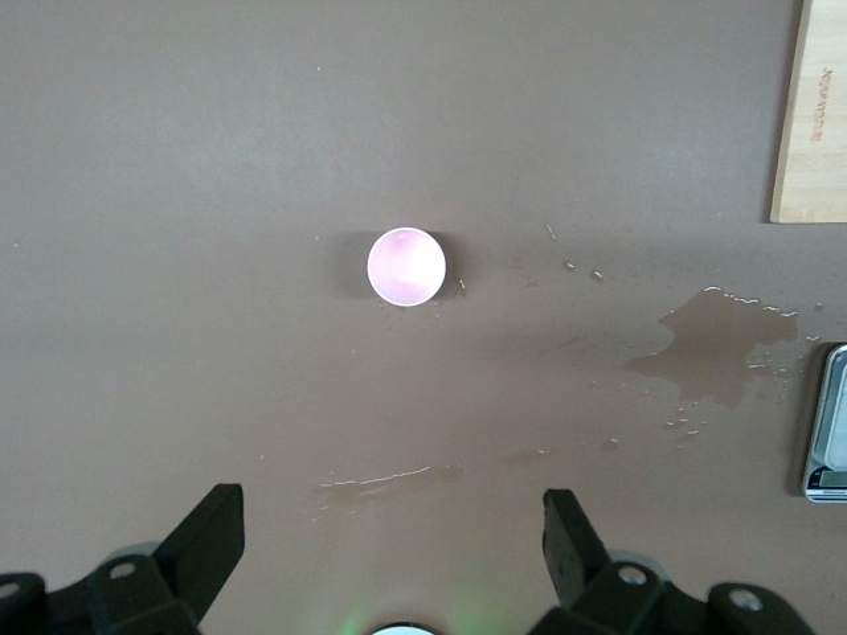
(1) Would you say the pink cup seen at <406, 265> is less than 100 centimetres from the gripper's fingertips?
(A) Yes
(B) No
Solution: A
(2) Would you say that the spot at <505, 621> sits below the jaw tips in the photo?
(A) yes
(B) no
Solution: A
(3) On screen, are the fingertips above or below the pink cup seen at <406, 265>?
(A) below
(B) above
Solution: A
